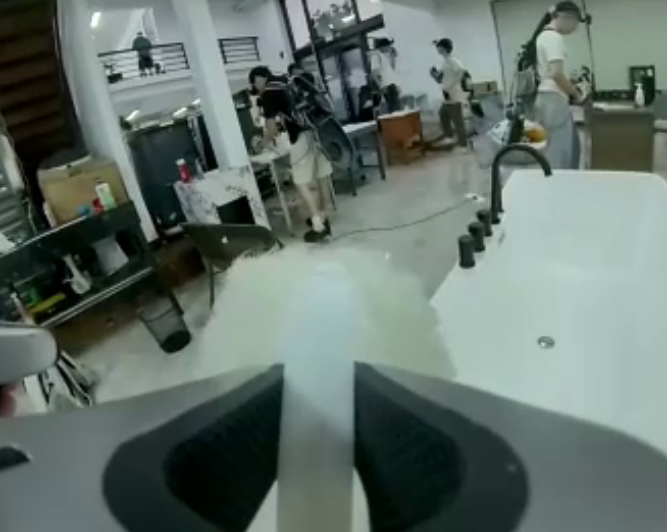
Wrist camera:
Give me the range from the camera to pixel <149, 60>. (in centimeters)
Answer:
613.2
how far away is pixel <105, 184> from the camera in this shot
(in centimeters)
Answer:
174.4
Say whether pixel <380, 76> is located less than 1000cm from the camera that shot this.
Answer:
Yes.
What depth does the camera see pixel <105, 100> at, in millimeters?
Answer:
1788
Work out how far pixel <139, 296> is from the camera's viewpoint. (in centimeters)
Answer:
231.8
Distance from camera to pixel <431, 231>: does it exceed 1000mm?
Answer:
Yes.
